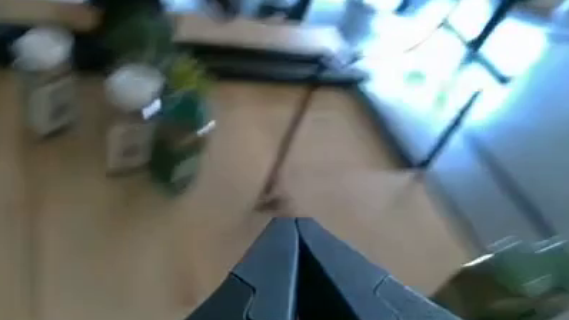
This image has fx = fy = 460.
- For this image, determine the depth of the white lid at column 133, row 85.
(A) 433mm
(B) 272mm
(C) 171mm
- (A) 433mm
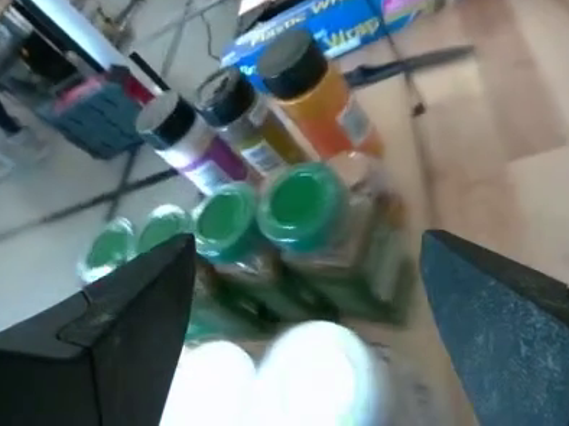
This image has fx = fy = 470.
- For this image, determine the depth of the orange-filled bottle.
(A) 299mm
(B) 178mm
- (A) 299mm
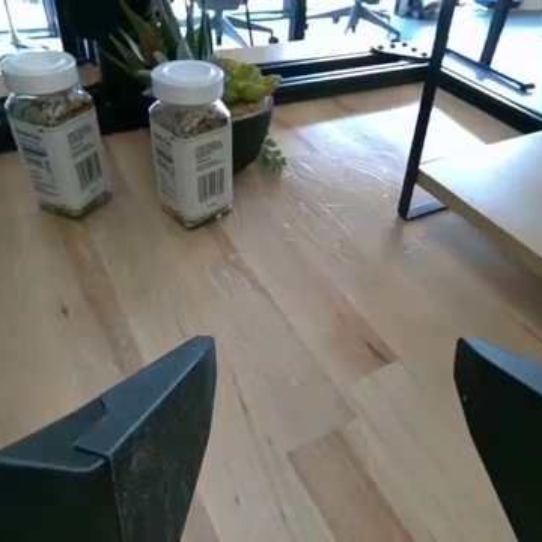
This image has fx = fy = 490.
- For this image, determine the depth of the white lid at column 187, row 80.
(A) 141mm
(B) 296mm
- (B) 296mm
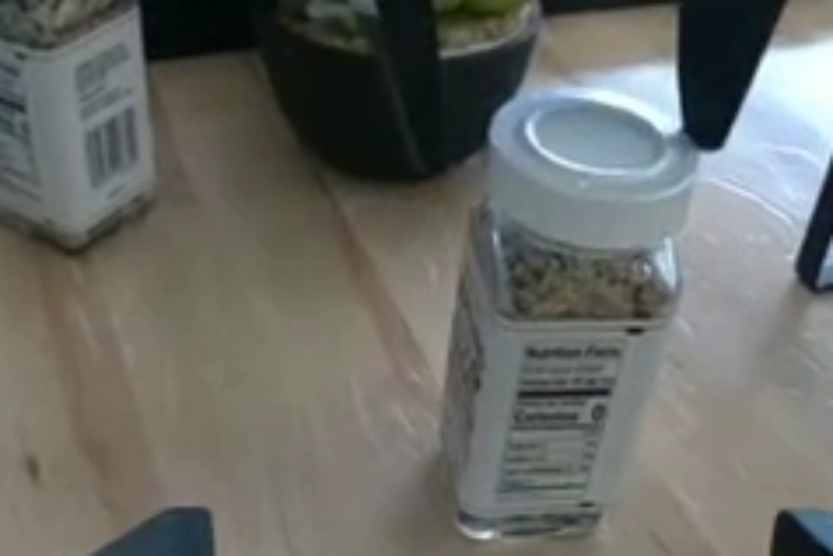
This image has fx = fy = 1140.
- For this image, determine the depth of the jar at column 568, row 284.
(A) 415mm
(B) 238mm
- (B) 238mm
